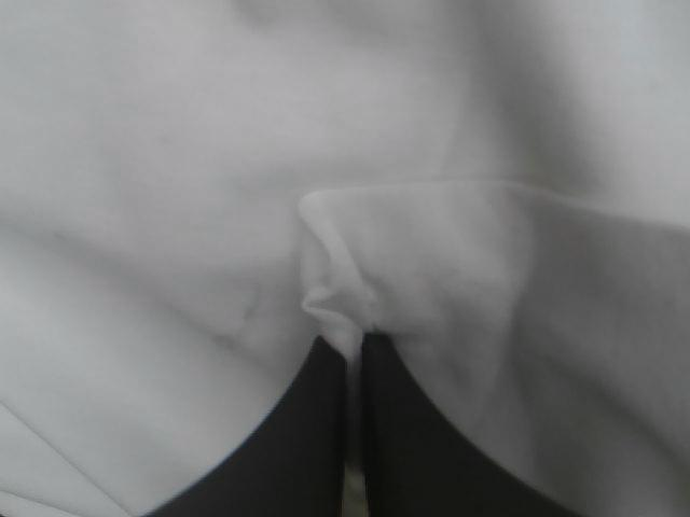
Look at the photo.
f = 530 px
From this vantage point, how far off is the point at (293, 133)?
Approx. 0.111 m
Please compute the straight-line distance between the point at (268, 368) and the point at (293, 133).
Approx. 0.059 m
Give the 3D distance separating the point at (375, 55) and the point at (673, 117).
Approx. 0.051 m
